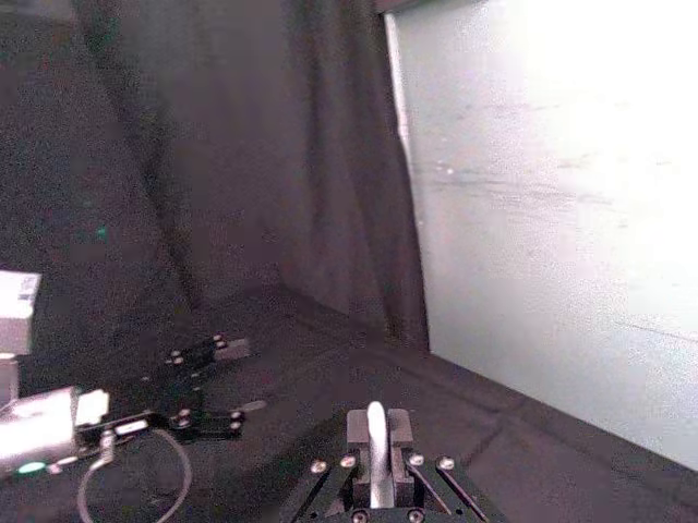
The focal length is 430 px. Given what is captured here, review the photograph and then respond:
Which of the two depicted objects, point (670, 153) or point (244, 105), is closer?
point (670, 153)

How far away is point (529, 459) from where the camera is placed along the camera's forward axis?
1.302 ft

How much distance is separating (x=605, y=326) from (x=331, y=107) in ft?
2.007

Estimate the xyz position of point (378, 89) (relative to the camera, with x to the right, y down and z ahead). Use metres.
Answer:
(0.057, -0.324, 0.805)

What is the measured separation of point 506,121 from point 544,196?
5.39 inches

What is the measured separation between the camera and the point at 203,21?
70.2cm

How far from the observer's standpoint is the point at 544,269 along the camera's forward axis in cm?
73.3

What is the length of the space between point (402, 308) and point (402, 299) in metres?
0.024

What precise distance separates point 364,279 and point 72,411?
660 mm

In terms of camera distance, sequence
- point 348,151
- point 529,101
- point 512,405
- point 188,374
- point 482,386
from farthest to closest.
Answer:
point 348,151, point 529,101, point 482,386, point 512,405, point 188,374

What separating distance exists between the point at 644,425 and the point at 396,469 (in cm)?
75.6

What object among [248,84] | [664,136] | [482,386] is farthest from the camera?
[248,84]

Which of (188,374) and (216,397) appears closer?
(188,374)

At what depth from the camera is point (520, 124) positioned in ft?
2.226

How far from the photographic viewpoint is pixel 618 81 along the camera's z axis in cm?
55.8

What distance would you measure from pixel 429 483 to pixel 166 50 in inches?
30.34

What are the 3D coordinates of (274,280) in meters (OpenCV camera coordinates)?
(-0.156, 0.039, 0.905)

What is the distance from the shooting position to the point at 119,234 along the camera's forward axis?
72.5 centimetres

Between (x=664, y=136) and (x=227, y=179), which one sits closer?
(x=664, y=136)

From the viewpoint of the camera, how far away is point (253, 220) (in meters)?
0.848

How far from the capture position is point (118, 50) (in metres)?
0.659

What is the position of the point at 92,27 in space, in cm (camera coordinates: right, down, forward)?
(-38.3, -35.0, 63.4)

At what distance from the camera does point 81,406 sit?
358mm
